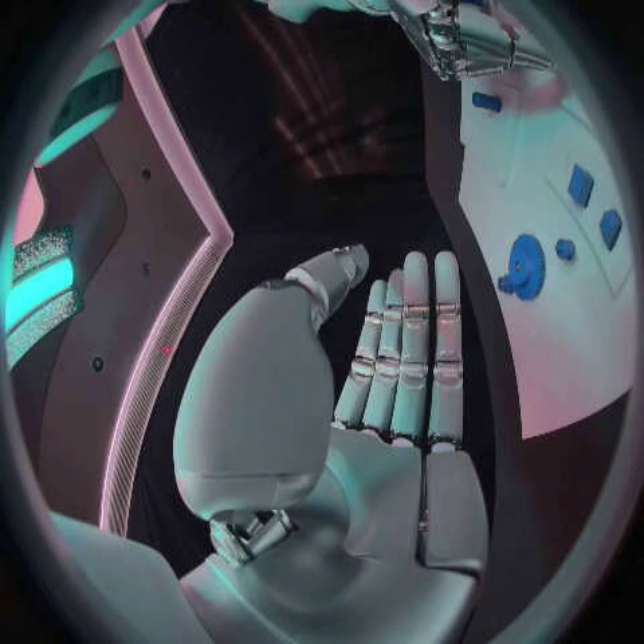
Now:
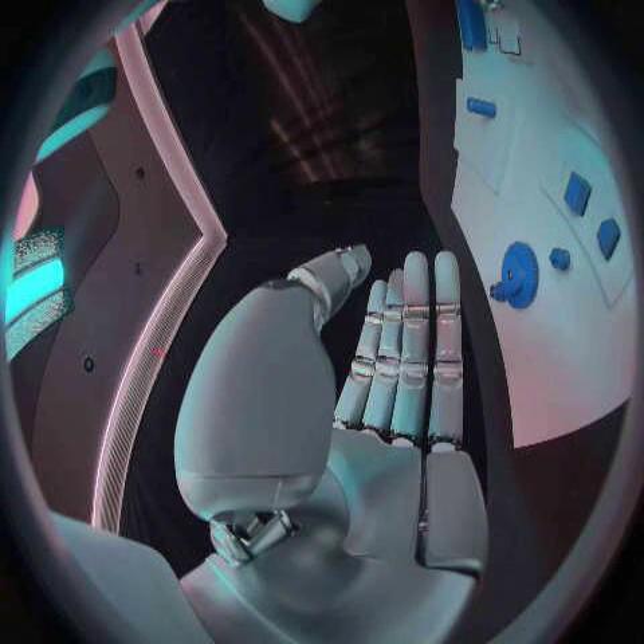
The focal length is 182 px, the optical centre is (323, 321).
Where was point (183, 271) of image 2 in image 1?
[190, 270]
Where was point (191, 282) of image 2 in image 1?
[198, 281]
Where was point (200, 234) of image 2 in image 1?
[207, 233]
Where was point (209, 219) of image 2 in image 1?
[216, 218]
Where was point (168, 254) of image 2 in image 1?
[175, 254]
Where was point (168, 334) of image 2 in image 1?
[176, 333]
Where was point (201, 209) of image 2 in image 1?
[207, 209]
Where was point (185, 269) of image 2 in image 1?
[192, 268]
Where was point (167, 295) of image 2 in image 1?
[174, 295]
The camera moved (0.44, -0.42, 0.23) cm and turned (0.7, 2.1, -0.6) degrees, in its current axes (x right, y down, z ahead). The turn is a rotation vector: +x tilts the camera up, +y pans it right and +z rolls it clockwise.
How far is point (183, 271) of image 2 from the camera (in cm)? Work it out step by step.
Same point in image 1: (190, 270)
Lens distortion: too large to triangulate
Depth ≈ 122.3 cm
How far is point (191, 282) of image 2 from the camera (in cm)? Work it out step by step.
Same point in image 1: (198, 281)
Lens distortion: too large to triangulate
Depth ≈ 128.2 cm
